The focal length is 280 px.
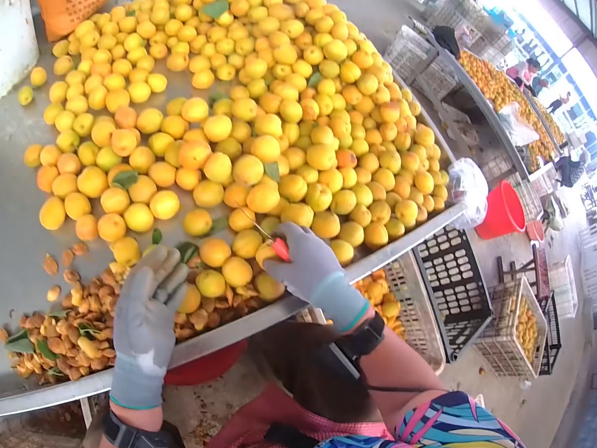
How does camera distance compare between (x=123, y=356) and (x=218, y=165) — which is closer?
(x=123, y=356)

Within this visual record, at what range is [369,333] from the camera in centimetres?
31.1

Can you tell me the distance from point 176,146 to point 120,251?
18.3cm

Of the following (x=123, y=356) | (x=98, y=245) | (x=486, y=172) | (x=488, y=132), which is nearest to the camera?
(x=123, y=356)

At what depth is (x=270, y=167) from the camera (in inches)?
18.03

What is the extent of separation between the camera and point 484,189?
68.2 centimetres

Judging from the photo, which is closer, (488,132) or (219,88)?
(219,88)

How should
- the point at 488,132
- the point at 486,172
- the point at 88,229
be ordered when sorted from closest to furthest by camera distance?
the point at 88,229 < the point at 486,172 < the point at 488,132

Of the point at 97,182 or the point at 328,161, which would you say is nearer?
the point at 97,182

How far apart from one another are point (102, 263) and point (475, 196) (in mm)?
854

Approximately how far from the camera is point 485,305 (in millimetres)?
841

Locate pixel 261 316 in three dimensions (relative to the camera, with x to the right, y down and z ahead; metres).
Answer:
(-0.047, 0.125, 0.363)

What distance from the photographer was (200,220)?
39.7 centimetres

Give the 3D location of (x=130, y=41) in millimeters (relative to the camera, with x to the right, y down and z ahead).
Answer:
(-358, -419, 450)

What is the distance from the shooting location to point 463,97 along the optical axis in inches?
77.95

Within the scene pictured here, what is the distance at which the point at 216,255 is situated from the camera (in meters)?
0.387

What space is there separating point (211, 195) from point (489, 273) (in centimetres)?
156.0

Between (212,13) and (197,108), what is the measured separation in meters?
0.290

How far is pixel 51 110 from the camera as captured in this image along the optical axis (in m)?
0.351

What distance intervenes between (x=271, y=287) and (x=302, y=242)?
0.297ft

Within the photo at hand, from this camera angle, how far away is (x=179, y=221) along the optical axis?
1.447 ft

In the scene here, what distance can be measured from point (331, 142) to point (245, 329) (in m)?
0.360

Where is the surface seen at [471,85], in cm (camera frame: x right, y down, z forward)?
(95.4, -73.8, 117.6)
